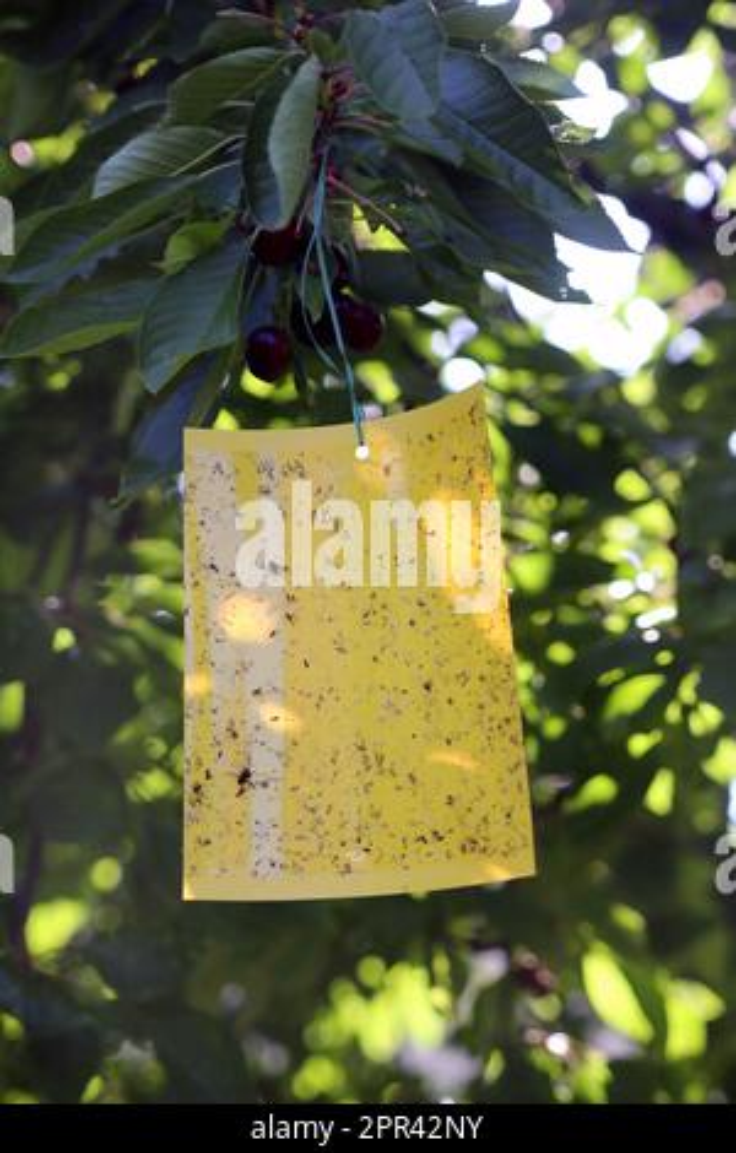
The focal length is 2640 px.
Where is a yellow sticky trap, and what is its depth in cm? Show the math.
Location: (352, 663)
Edges: (347, 428), (352, 894)
Span in the image = sqrt((352 - 347)^2 + (894 - 428)^2) = 466 px
True span ≈ 22.4 cm
Depth = focal length * true span / span in the image = 2640 * 22.4 / 466 = 126.9 cm
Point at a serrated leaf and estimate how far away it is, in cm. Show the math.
Location: (516, 148)
Edges: (442, 67), (617, 251)
Span in the image = sqrt((617 - 442)^2 + (251 - 67)^2) = 254 px
True span ≈ 12.9 cm
Depth = focal length * true span / span in the image = 2640 * 12.9 / 254 = 134.1 cm
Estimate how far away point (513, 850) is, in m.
1.27
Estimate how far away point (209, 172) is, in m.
1.38
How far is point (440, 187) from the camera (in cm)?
143.3
